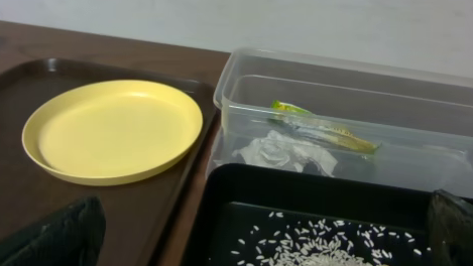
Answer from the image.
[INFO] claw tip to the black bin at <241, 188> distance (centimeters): 21.5
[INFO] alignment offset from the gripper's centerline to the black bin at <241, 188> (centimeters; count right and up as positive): (-1.7, -12.8)
